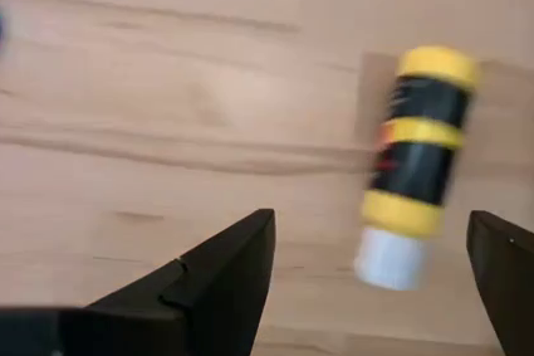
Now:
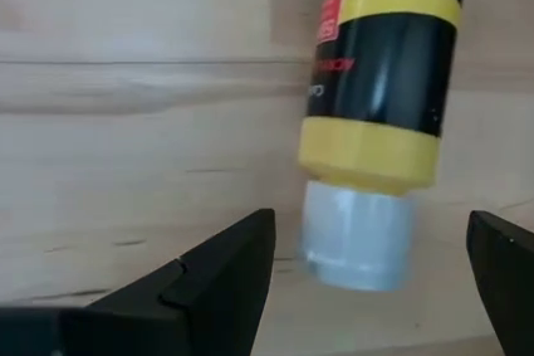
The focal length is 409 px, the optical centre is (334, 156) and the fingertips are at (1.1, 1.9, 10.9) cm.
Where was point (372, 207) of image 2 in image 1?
[400, 244]
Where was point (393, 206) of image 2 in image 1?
[413, 244]
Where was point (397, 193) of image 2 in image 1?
[416, 237]
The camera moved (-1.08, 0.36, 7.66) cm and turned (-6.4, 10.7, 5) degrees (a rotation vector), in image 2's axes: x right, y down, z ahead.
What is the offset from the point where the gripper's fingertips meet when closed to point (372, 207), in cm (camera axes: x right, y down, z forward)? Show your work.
In image 1: (400, 244)
Lens distortion: small
Without the rotation = (400, 244) rotated by (6.4, -10.7, -5) degrees = (328, 194)
Shift in x = 328 - 372 = -44 px
Pixels from centre = 328 - 334 = -6 px
Depth = (focal length × move right - pixels from centre × move ahead) / shift = (409 × (-1.08) - (-6) × 7.66) / (-44) = (-441.72 - (-45.96)) / (-44) = -395.76 / (-44) = 9.0 cm
Right of the camera = (x - centre x) × depth / focal length = (372 - 334) × 9.0 / 409 = 0.8 cm
Down from the camera = (y - centre y) × depth / focal length = (207 - 156) × 9.0 / 409 = 1.1 cm
From the fingertips = (right, down, depth) - fingertips = (0.8, 1.1, 9.0) - (1.1, 1.9, 10.9) = (-0.3, -0.8, -1.9) cm
Between the fingers? maybe
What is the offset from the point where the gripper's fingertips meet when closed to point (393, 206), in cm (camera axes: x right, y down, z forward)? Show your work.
In image 1: (413, 244)
Lens distortion: small
Without the rotation = (413, 244) rotated by (6.4, -10.7, -5) degrees = (340, 192)
Shift in x = 340 - 393 = -53 px
Pixels from centre = 340 - 334 = 6 px
Depth = (focal length × move right - pixels from centre × move ahead) / shift = (409 × (-1.08) - 6 × 7.66) / (-53) = (-441.72 - 45.96) / (-53) = -487.68 / (-53) = 9.2 cm
Right of the camera = (x - centre x) × depth / focal length = (393 - 334) × 9.2 / 409 = 1.3 cm
Down from the camera = (y - centre y) × depth / focal length = (206 - 156) × 9.2 / 409 = 1.1 cm
From the fingertips = (right, down, depth) - fingertips = (1.3, 1.1, 9.2) - (1.1, 1.9, 10.9) = (0.2, -0.8, -1.7) cm
Between the fingers? maybe
